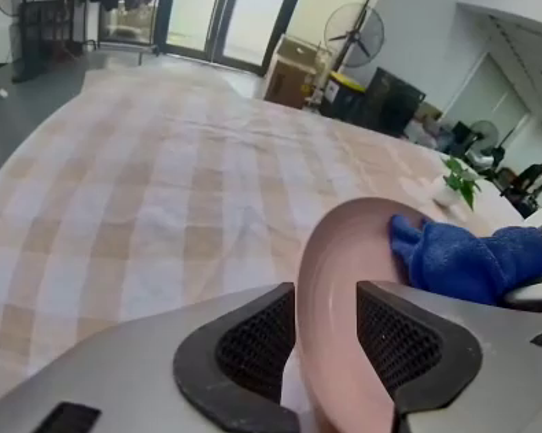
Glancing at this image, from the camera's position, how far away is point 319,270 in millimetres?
174

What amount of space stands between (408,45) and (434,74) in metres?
0.787

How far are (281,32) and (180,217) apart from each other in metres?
3.123

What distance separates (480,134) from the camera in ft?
8.843

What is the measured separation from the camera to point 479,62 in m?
1.847

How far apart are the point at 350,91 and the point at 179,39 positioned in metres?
2.443

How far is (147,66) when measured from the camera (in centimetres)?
199.8

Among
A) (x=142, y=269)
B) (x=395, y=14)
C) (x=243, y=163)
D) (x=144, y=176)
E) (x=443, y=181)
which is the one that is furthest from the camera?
(x=395, y=14)

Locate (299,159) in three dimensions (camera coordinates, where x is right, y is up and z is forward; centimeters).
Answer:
(3.9, 8.1, 28.6)

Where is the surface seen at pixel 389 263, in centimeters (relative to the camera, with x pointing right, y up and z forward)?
(12.1, -5.4, 19.7)

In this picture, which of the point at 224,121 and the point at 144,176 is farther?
the point at 224,121

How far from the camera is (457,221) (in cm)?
29.5

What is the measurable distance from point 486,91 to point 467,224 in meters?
5.002

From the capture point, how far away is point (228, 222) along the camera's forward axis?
0.193m

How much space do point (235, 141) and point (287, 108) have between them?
19.0cm

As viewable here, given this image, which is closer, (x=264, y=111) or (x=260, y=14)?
(x=264, y=111)

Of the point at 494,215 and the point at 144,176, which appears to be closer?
the point at 144,176

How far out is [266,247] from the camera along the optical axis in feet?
0.614

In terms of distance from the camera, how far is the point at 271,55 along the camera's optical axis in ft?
7.911

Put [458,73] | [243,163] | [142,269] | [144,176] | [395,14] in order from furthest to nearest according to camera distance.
[458,73]
[395,14]
[243,163]
[144,176]
[142,269]

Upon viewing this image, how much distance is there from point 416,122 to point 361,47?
1289mm

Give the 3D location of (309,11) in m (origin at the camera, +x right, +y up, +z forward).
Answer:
(0.345, 2.647, 1.904)

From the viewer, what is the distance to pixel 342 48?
2.044 meters
